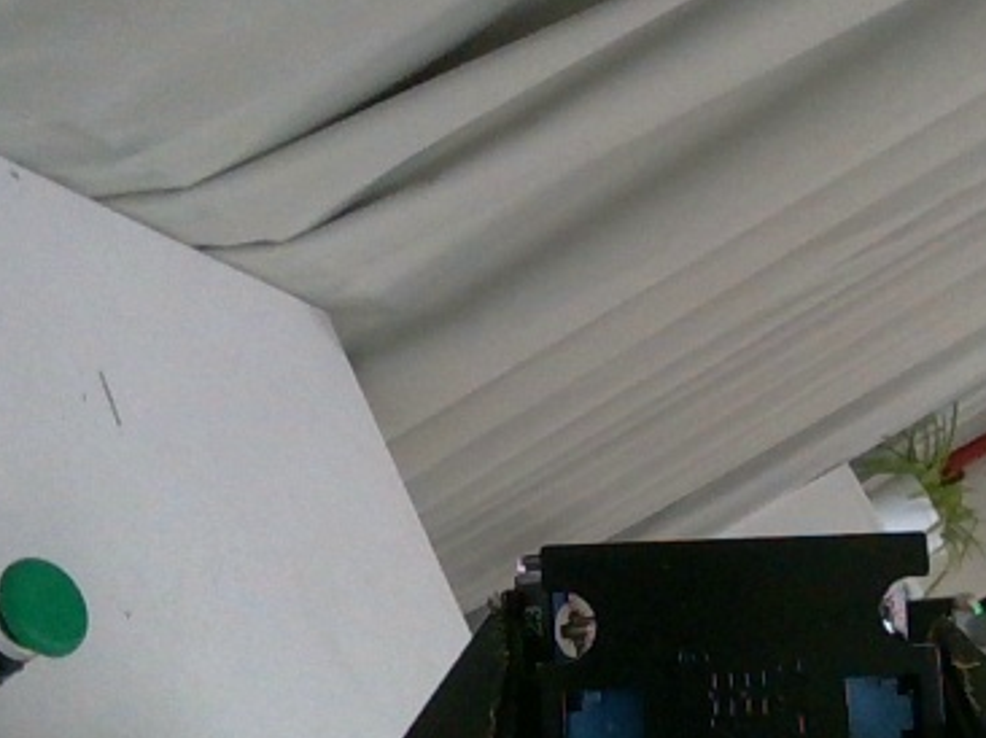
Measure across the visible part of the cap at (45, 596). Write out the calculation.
Physical size: about 3.1 cm
Endpoints: (29, 647), (55, 567)
Size in the image = sqrt((55 - 29)^2 + (647 - 567)^2) = 84 px
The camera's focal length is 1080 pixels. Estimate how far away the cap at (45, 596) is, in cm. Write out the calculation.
Distance from the camera = focal length * physical size / size in the image = 1080 * 3.1 / 84 = 39.9 cm
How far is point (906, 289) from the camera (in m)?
1.417
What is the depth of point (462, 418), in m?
1.171
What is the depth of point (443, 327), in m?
1.037
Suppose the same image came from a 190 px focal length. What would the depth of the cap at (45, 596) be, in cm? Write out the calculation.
Distance from the camera = focal length * physical size / size in the image = 190 * 3.1 / 84 = 7.0 cm
